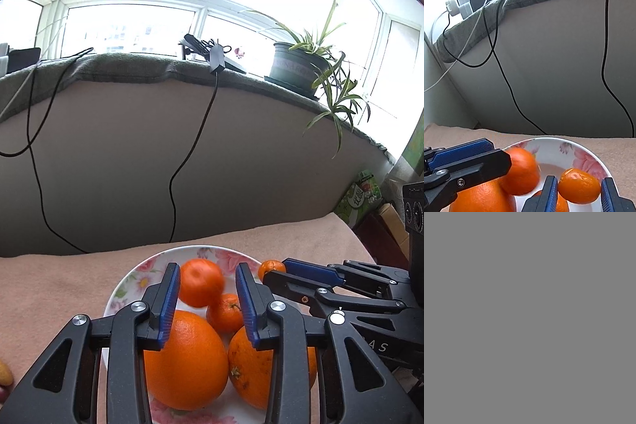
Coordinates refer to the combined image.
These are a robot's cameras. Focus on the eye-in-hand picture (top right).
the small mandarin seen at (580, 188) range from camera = 10.6 centimetres
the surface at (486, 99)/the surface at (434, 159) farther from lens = The surface at (486, 99)
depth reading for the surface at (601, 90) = 32.7 centimetres
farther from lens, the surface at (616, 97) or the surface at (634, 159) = The surface at (616, 97)
